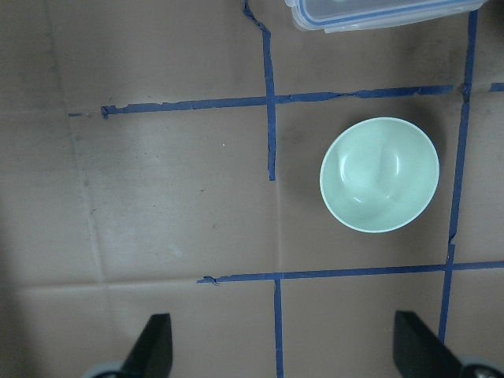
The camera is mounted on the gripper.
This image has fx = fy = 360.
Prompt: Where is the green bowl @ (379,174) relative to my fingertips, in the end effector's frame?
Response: right 14.8 cm; up 4.8 cm; forward 31.1 cm

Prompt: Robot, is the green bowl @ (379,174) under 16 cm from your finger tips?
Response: no

